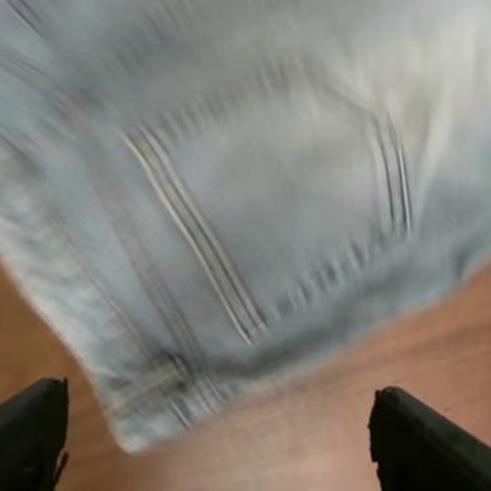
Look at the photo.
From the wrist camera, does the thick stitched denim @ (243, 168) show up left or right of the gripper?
right
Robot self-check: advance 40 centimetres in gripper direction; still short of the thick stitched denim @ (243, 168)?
nope
